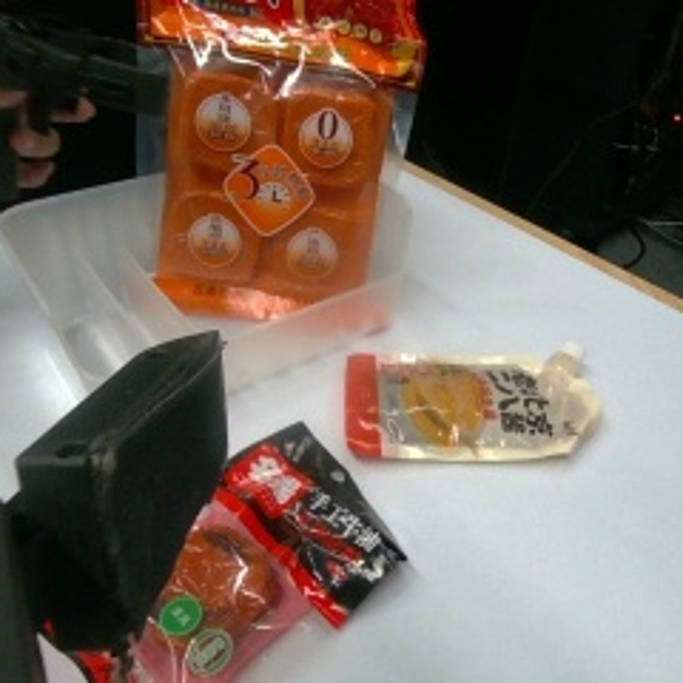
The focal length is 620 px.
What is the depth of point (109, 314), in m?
0.433
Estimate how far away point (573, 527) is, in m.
0.335
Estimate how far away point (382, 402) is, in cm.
37.4
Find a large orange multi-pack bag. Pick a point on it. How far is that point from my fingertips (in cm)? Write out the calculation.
Where the fingertips would meet: at (451, 376), depth ≈ 11.2 cm
Large orange multi-pack bag: at (291, 72), depth ≈ 40.3 cm
Ahead = object depth − fingertip depth = 40.3 − 11.2 = 29.1 cm
Right of the fingertips ≈ -8.1 cm
Down from the fingertips ≈ -18.1 cm
Distance = √(ahead² + right² + down²) = √(29.1² + (-8.1)² + (-18.1)²) = 35.2 cm
